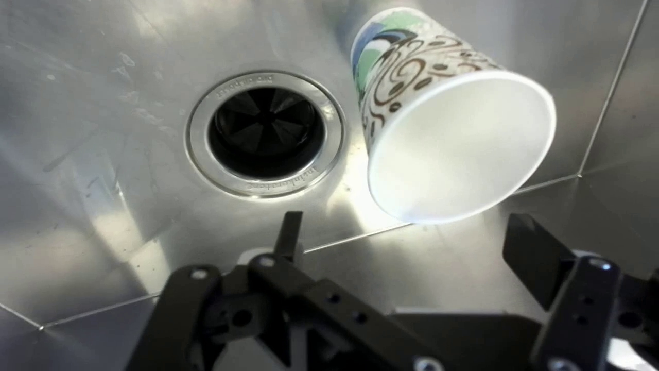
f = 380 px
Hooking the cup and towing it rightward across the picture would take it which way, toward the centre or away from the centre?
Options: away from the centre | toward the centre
away from the centre

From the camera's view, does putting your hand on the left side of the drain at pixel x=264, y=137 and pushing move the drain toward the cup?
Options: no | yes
yes

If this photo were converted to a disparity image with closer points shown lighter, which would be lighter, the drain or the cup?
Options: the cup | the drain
the cup

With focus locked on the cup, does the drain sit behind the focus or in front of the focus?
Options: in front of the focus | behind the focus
behind the focus

